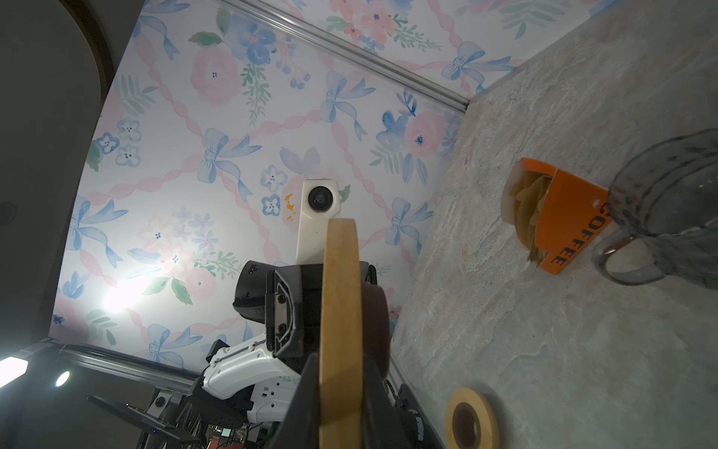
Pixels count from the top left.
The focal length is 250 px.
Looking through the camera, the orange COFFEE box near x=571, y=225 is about 30 centimetres away.
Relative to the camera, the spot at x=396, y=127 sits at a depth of 79 centimetres.
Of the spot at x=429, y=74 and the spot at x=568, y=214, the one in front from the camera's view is the spot at x=568, y=214.
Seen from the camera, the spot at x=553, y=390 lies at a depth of 30 centimetres.
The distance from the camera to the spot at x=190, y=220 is 72 centimetres.
